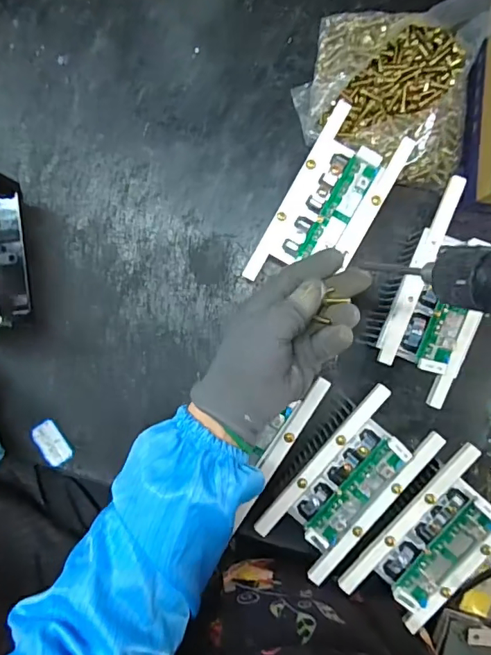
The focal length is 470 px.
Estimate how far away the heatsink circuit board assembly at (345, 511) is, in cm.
46.0
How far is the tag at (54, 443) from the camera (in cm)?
49.8
